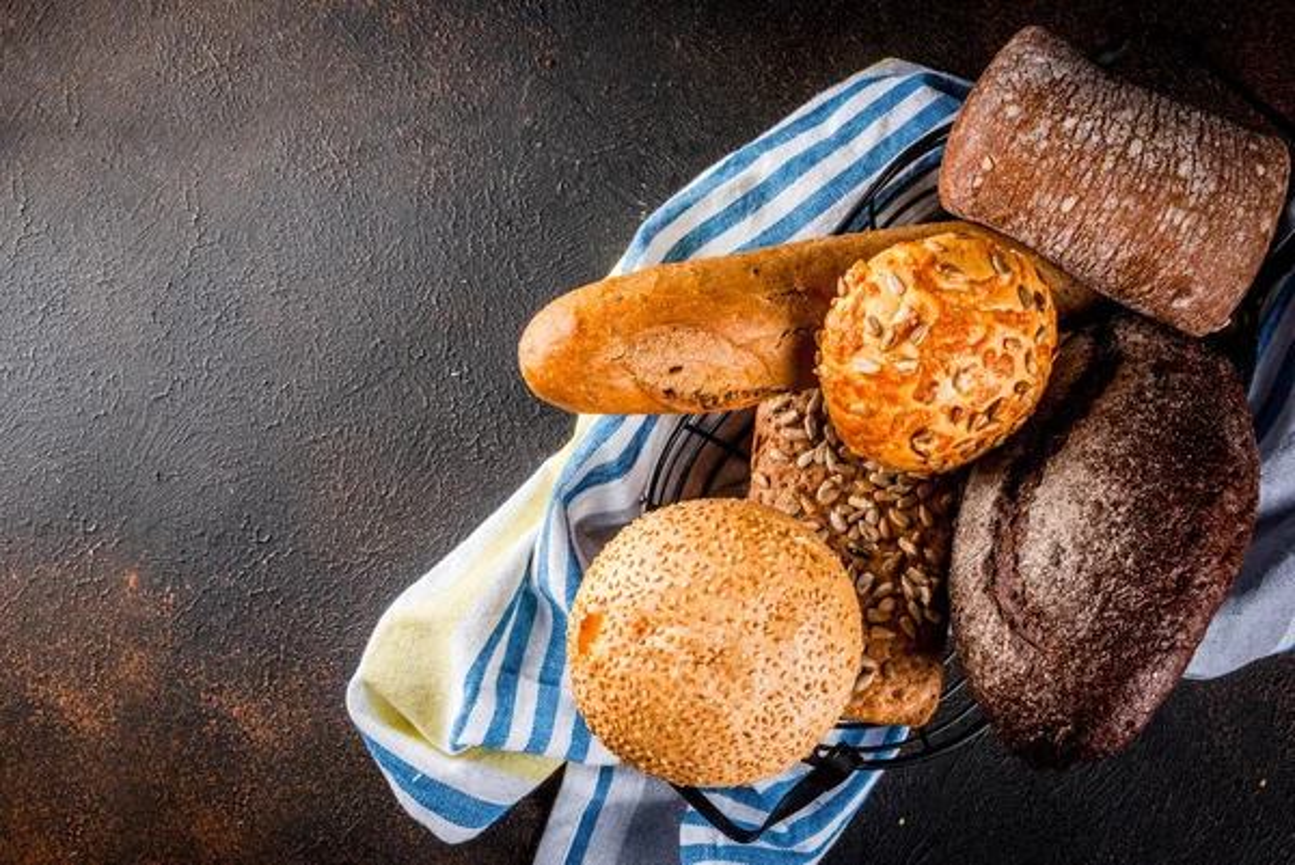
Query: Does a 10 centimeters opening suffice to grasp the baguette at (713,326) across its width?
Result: yep
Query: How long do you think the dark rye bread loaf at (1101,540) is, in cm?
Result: around 17.1 centimeters
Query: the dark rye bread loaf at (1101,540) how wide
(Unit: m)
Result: around 0.105 meters
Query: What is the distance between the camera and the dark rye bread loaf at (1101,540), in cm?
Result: around 49.1 centimeters
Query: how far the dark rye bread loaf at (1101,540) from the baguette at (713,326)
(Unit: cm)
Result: around 16.8 centimeters
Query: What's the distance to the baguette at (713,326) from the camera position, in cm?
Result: around 51.7 centimeters
